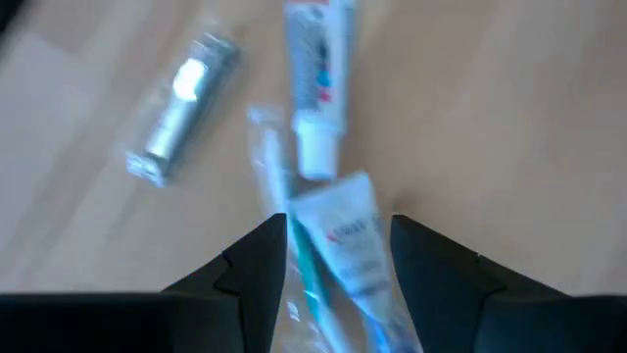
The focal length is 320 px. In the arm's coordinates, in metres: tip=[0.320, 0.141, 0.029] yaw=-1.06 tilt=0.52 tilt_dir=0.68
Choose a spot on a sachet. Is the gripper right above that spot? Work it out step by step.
Sachet: at (345, 240)
Going straight down, the gripper lands at: (342, 228)
Error right in the image ≈ 0.001 m
Error up in the image ≈ -0.005 m
Image right, in the arm's axes = (cos(yaw), sin(yaw)) = (cos(-1.06), sin(-1.06)) = (0.489, -0.872)
Image up, in the arm's axes = (-sin(yaw), cos(yaw)) = (0.872, 0.489)
Move = error right × image right + error up × image up = 0.001 × (0.489, -0.872) + (-0.005) × (0.872, 0.489) = (-0.004, -0.003) m
Target = tip + move = (0.320, 0.141) + (-0.004, -0.003) = (0.316, 0.138) m
Length of the move = √((-0.004)² + (-0.003)²) = 0.005 m
Lined up (within 0.02 m)? 0.005 < 0.02, so yes
